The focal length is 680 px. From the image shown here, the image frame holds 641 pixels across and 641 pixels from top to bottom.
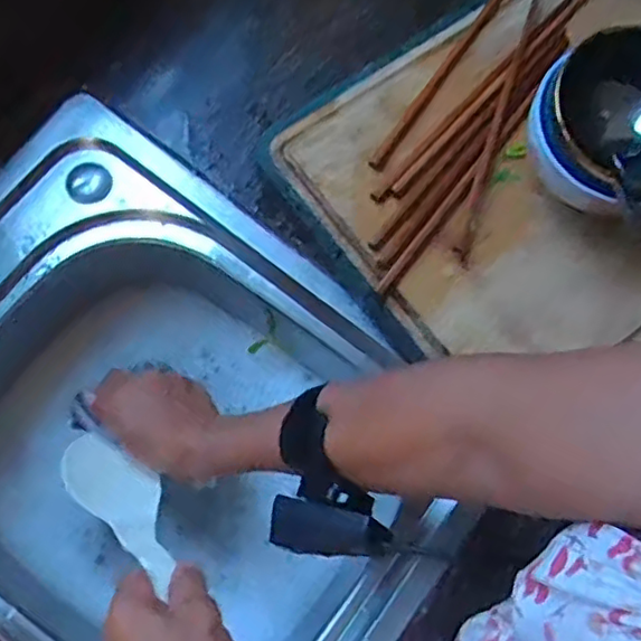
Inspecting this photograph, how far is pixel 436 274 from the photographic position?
1.620 feet

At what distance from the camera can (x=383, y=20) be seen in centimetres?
58.0

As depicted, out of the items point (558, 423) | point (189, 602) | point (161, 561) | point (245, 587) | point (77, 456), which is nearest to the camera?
point (558, 423)

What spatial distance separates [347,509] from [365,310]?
0.509ft

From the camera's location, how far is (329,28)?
1.901ft

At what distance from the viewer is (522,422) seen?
30.9 centimetres

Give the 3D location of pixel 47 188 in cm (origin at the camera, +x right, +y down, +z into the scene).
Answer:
(-20.4, -9.8, 50.7)

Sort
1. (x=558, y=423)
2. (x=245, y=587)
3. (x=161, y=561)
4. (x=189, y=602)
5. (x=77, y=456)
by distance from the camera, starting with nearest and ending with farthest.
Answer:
(x=558, y=423), (x=189, y=602), (x=161, y=561), (x=77, y=456), (x=245, y=587)

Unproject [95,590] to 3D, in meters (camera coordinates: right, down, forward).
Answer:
(-0.178, 0.214, 0.521)

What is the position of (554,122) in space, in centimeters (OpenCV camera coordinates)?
(15.3, -12.9, 46.2)

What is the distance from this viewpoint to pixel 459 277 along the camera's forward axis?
494mm

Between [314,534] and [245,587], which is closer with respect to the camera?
[314,534]

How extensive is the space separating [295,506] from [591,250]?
0.889 ft

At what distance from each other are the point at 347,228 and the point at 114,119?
197 millimetres

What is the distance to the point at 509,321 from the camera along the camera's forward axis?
19.27 inches

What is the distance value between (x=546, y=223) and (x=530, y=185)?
0.033 m

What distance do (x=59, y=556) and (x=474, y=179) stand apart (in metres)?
0.430

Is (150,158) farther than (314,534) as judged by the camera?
Yes

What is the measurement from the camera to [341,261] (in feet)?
1.618

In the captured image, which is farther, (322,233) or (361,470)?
(322,233)

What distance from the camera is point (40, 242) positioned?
504 millimetres

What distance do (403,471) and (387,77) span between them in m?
0.302

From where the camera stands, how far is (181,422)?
1.527 feet
